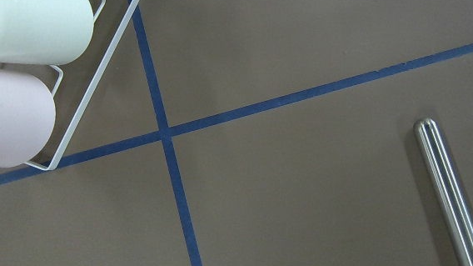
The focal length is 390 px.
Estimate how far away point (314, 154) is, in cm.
40.1
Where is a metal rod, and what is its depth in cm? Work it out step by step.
Pixel: (446, 183)
Edge pixels: (441, 205), (464, 197)
Size in pixels = sqrt((464 - 441)**2 + (205 - 197)**2) = 24 px
True size ~ 2.5 cm
Depth = focal length * true size / size in pixels = 390 * 2.5 / 24 = 40.6 cm
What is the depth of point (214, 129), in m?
0.398
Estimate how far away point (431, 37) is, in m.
0.434
